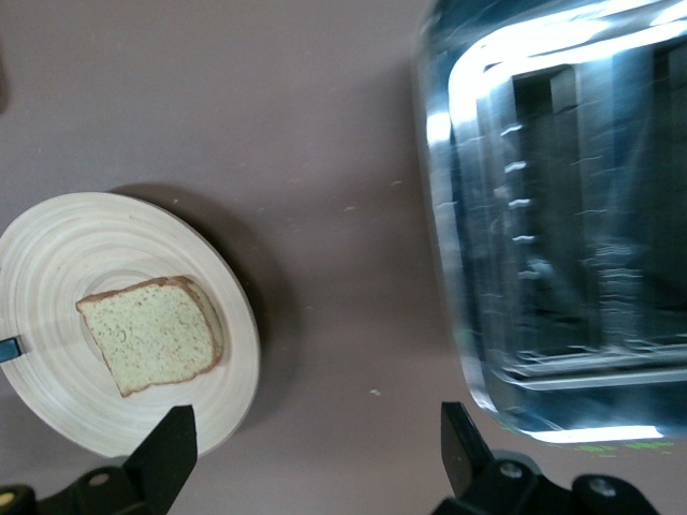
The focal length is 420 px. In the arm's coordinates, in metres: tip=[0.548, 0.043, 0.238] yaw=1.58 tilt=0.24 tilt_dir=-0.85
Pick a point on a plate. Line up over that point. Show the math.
Plate: at (64, 237)
Where the gripper would land: (379, 253)
Gap right in the image ≈ -0.319 m
Gap up in the image ≈ 0.012 m
Image right, in the arm's axes = (cos(yaw), sin(yaw)) = (cos(1.58), sin(1.58)) = (-0.009, 1.000)
Image up, in the arm's axes = (-sin(yaw), cos(yaw)) = (-1.000, -0.009)
Move = gap right × image right + gap up × image up = -0.319 × (-0.009, 1.000) + 0.012 × (-1.000, -0.009) = (-0.009, -0.319) m
Goal = tip + move = (0.548, 0.043) + (-0.009, -0.319) = (0.539, -0.276) m
Distance to move = √((-0.009)² + (-0.319)²) = 0.319 m
Already lined up (within 0.02 m)? 0.319 ≥ 0.02, so no
